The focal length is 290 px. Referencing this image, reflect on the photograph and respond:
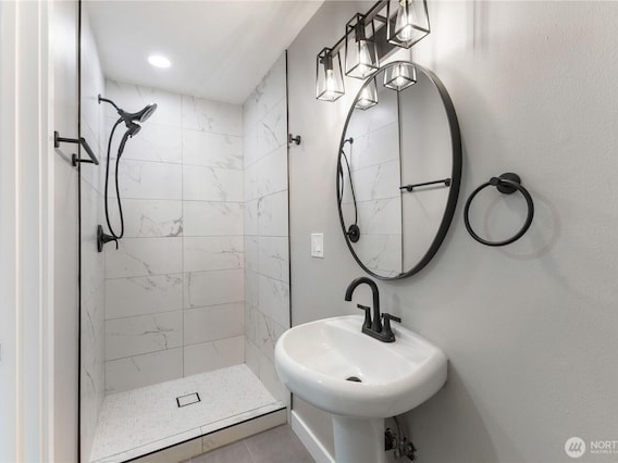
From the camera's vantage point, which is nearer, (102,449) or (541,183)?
(541,183)

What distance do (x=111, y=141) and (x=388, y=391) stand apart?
8.22 ft

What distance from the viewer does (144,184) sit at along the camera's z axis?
2331 millimetres

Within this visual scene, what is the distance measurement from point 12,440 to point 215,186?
2.01 m

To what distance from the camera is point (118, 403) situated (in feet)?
6.95

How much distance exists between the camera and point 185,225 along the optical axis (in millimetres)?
2477

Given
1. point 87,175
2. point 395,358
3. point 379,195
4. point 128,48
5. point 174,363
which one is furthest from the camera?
point 174,363

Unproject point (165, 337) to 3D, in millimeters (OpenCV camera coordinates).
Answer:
(-1158, 862, 2406)

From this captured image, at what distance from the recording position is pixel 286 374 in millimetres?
950

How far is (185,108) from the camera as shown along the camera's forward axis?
8.17ft

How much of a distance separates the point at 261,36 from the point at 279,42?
0.12 metres

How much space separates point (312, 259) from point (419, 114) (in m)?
0.95

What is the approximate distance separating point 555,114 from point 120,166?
2570 mm

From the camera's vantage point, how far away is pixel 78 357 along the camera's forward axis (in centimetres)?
139

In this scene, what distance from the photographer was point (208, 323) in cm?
255

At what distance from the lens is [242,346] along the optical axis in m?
2.68

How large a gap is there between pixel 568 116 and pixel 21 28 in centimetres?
148

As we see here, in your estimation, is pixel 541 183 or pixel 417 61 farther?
pixel 417 61

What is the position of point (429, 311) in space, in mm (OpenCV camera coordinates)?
(416, 276, 997)

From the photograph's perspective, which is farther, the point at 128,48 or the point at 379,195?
the point at 128,48

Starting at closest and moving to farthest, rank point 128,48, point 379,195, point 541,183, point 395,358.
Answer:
point 541,183
point 395,358
point 379,195
point 128,48

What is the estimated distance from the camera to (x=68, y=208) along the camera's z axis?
3.93 feet

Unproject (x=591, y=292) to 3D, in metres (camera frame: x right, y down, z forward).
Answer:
(0.61, 0.13, 0.61)
